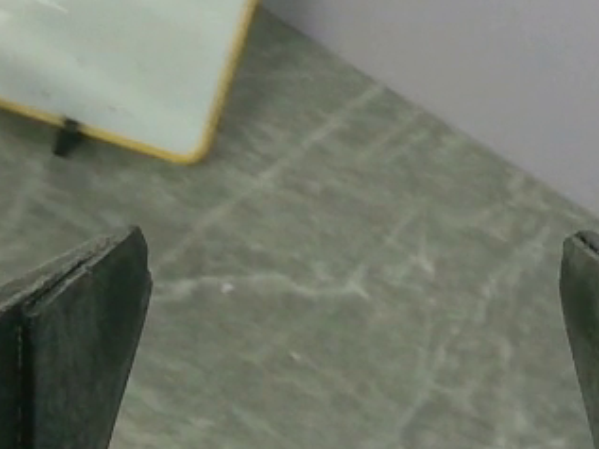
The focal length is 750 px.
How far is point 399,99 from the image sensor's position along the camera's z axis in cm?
70.8

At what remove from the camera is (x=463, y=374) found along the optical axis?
61.5cm

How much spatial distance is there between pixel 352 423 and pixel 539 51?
0.328 metres

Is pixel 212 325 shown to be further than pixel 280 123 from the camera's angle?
No

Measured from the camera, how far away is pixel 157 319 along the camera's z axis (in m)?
0.588

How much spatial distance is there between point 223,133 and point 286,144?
55 millimetres

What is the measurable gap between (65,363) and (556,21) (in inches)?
20.46

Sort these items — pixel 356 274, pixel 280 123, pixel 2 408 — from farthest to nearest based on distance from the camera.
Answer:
pixel 280 123
pixel 356 274
pixel 2 408

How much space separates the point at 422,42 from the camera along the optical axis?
2.094 ft

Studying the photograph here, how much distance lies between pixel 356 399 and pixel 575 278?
472mm

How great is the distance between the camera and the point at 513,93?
62.8 cm

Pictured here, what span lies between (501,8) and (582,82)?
0.091m

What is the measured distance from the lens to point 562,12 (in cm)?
53.2

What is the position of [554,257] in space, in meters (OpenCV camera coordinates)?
(0.236, 0.031, 0.673)

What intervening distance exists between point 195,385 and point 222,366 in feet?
0.076

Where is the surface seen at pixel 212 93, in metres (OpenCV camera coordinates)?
(-0.069, -0.106, 0.604)

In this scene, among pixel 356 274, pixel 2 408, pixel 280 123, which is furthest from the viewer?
pixel 280 123

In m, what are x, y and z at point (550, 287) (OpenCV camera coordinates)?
(0.228, 0.058, 0.660)

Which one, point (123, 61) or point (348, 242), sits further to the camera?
point (348, 242)

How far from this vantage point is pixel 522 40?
57.5cm

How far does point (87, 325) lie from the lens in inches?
4.76

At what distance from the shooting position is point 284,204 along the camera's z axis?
643 millimetres

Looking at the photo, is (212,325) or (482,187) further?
(482,187)
